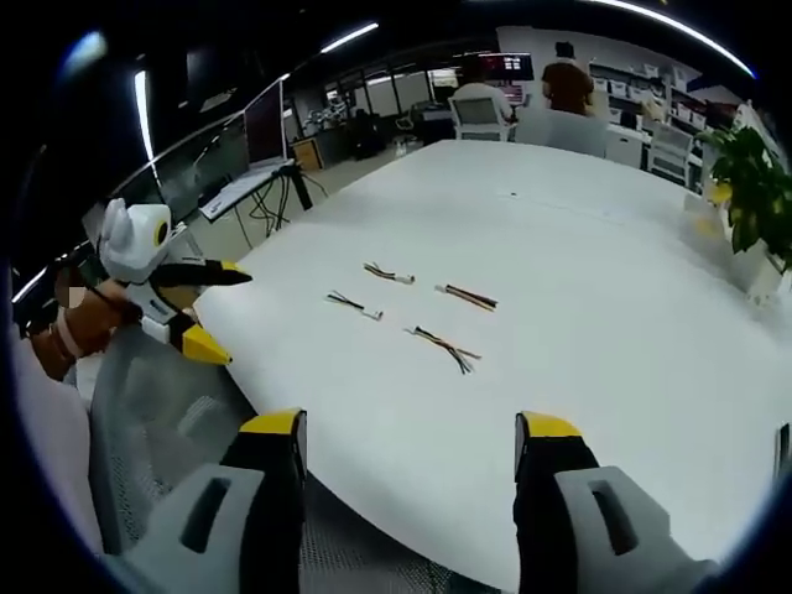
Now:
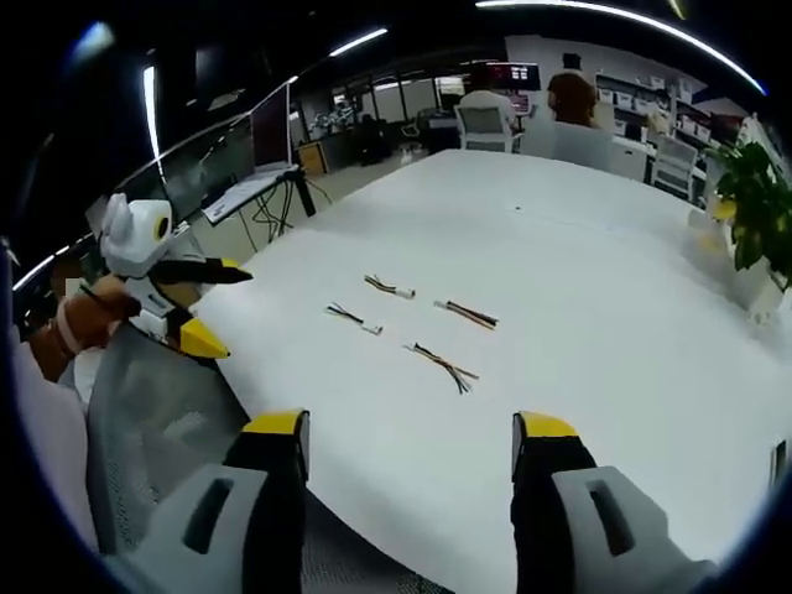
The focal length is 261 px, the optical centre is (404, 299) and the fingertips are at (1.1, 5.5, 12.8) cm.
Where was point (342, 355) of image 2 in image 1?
[342, 342]
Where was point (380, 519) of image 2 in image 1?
[384, 507]
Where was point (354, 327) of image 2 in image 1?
[355, 313]
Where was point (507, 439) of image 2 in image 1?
[510, 437]
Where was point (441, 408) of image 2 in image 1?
[443, 390]
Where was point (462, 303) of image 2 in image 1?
[460, 287]
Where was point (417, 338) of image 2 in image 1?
[418, 322]
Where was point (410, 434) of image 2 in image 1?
[413, 418]
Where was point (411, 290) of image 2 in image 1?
[410, 275]
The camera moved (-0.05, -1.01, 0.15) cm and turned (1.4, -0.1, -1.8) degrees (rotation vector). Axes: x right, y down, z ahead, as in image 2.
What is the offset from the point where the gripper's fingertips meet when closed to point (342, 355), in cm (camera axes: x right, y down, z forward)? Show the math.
Same point in image 1: (342, 342)
Lens distortion: small
Corrected for the turn = (342, 342) rotated by (-1.4, 0.1, 1.8) degrees = (341, 347)
Parallax in y = 347 − 355 = -8 px, too small to triangulate
Estimated depth ≈ 29.6 cm
Right of the camera ≈ -7.4 cm
Down from the camera ≈ 6.7 cm
From the fingertips = (right, down, depth) − fingertips = (-7.4, 6.7, 29.6) − (1.1, 5.5, 12.8) = (-8.5, 1.2, 16.8) cm
Between the fingers? no
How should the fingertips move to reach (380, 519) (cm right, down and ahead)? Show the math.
Same point in image 1: (384, 507)
Lens distortion: too large to triangulate
Estimated depth ≈ 15.6 cm
Right of the camera ≈ -2.0 cm
Down from the camera ≈ 18.0 cm
From the fingertips = (right, down, depth) − fingertips = (-2.0, 18.0, 15.6) − (1.1, 5.5, 12.8) = (-3.1, 12.5, 2.8) cm
Between the fingers? no
